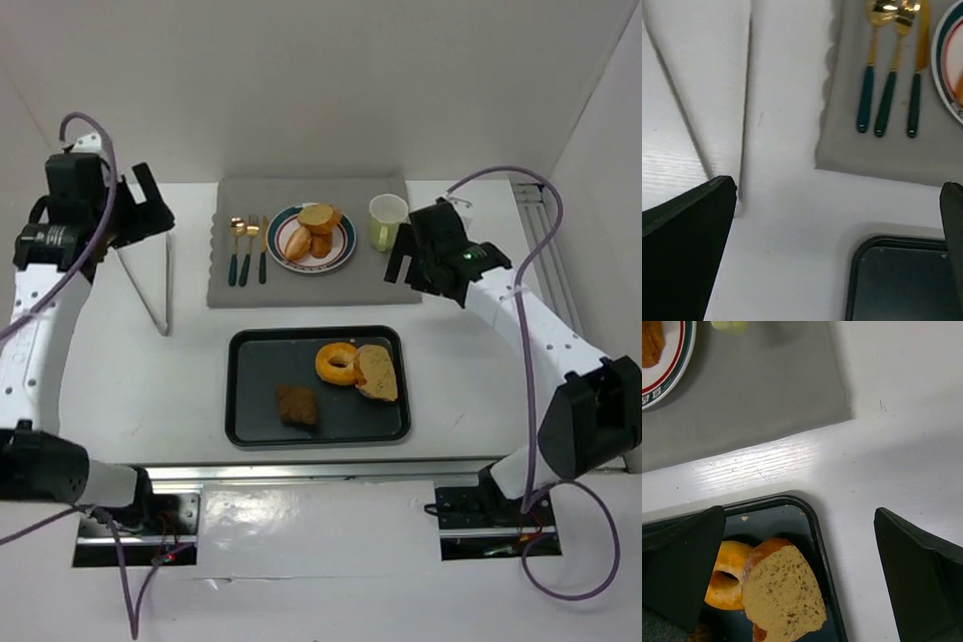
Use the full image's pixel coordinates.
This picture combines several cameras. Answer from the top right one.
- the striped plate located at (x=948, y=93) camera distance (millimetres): 454
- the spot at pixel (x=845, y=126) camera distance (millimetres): 440
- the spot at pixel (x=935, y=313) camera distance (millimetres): 460
